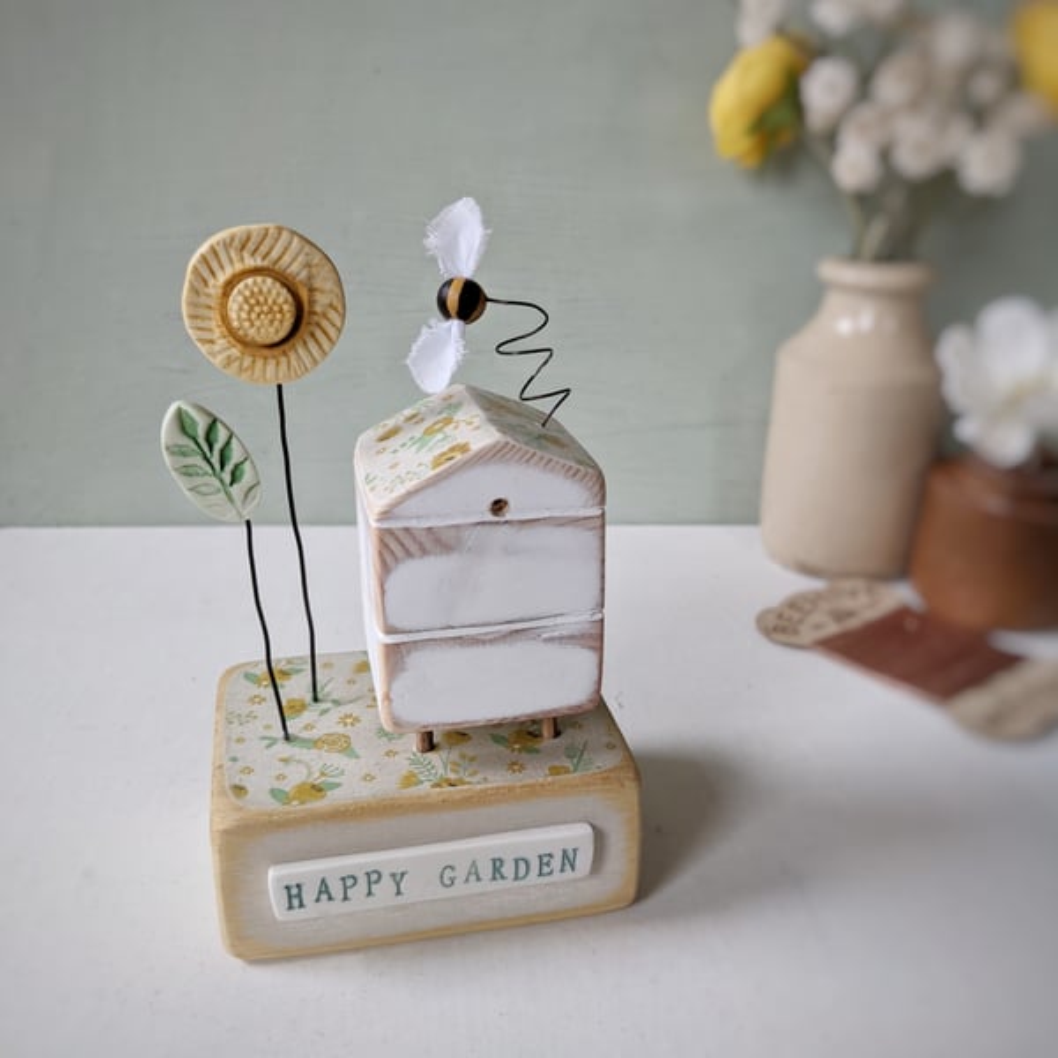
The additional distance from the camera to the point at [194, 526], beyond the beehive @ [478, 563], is 20.8 centimeters.
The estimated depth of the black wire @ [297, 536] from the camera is 35.8 centimeters.
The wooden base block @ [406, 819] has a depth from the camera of 33.4 centimeters.
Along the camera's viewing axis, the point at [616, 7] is 45.0 centimeters out.
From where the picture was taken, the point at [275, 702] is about 36.3 centimeters away.
